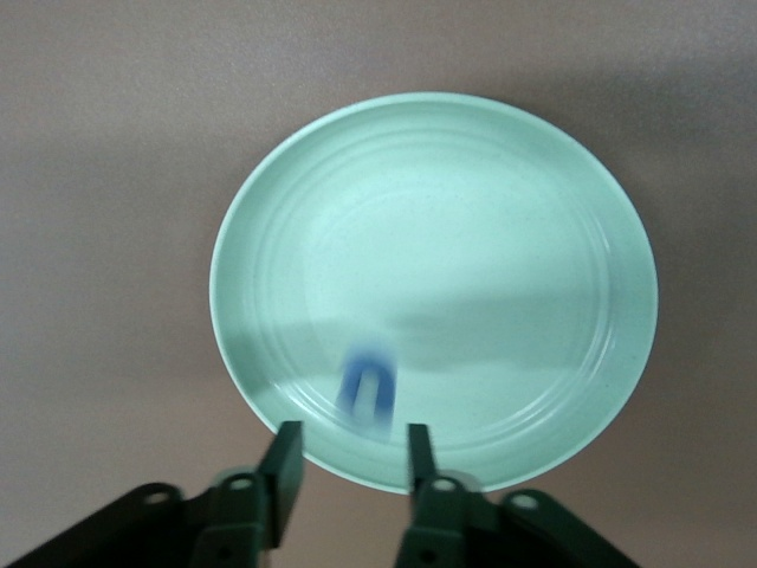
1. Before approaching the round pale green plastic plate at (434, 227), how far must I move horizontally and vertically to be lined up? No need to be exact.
34 millimetres to the right; 86 millimetres up
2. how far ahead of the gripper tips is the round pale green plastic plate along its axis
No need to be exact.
About 55 millimetres
